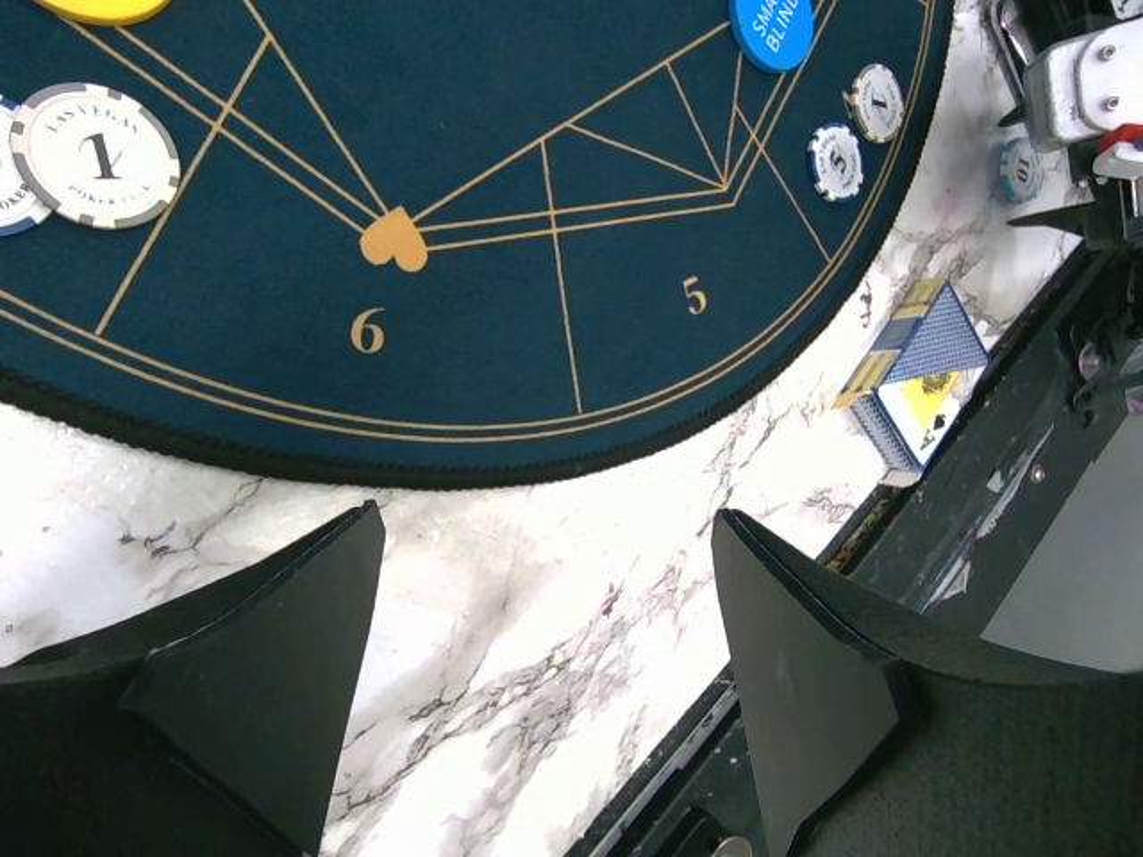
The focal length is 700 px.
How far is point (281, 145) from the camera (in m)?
0.227
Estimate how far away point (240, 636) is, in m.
0.086
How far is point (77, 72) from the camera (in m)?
0.199
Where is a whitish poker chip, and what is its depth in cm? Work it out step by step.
Location: (93, 152)
Edges: (46, 203), (142, 107)
Size in pixels = √((142 - 46)² + (203 - 107)²) = 136 px
Actual size ≈ 3.9 cm
Distance = focal length × actual size / size in pixels = 700 × 3.9 / 136 = 20.1 cm
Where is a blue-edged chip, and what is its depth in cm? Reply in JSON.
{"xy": [22, 209], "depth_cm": 19.3}
